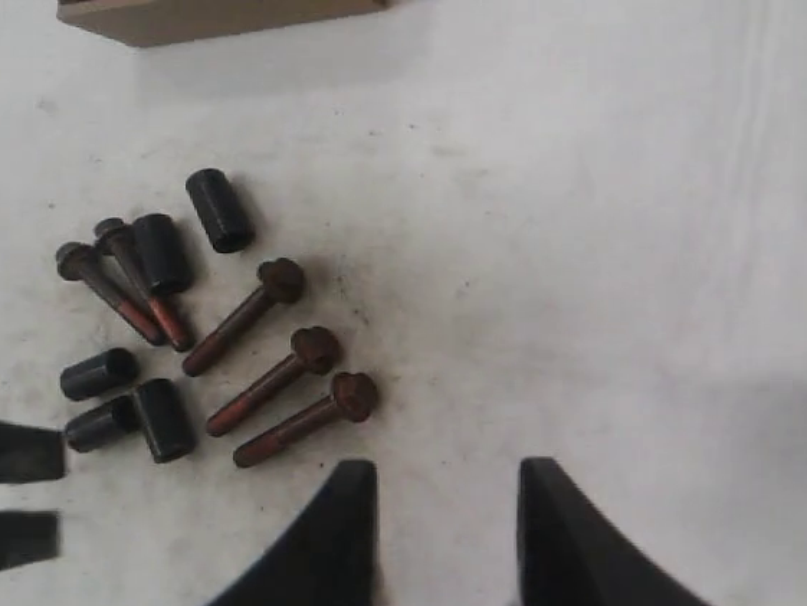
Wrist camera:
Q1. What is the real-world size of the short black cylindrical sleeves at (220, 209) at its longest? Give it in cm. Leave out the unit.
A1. 3.8

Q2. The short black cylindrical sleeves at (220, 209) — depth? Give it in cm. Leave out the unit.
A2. 30.2

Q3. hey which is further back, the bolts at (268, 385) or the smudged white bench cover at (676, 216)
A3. bolts

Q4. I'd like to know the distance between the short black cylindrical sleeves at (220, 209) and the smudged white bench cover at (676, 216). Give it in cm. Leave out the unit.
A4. 18.6

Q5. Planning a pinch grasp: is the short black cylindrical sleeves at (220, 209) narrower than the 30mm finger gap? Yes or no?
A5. Yes

